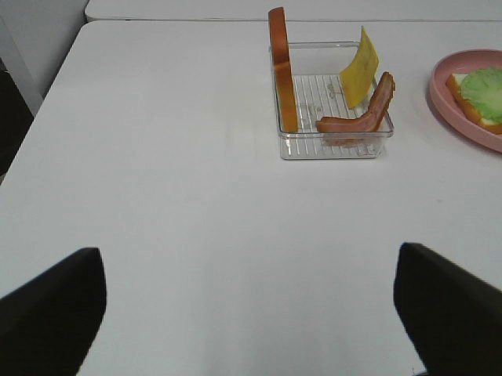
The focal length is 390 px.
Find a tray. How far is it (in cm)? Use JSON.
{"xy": [318, 63], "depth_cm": 58.2}
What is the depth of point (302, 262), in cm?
38.9
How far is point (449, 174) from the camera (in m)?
0.470
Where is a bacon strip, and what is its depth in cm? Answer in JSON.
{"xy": [366, 123], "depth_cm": 49.5}
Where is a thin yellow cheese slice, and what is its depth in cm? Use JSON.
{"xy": [358, 74], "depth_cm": 54.5}
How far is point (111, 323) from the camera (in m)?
0.349
